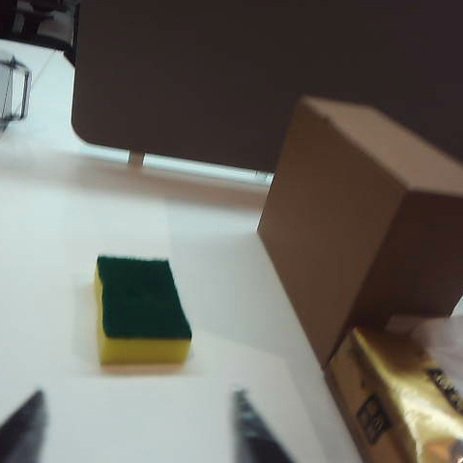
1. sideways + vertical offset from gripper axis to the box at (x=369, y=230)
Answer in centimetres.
15.1 centimetres right and 8.2 centimetres down
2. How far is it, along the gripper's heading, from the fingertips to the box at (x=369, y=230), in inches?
roughly 9.1 inches
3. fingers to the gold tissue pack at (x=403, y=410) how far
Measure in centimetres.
roughly 26.2 centimetres
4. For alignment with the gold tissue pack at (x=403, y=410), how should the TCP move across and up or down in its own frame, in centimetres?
15.4 centimetres right and 16.4 centimetres down
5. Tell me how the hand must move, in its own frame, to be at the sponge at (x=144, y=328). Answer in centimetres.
2.1 centimetres left, 15.0 centimetres down and 19.6 centimetres forward
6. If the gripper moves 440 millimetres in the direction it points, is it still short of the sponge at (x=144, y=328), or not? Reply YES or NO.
NO
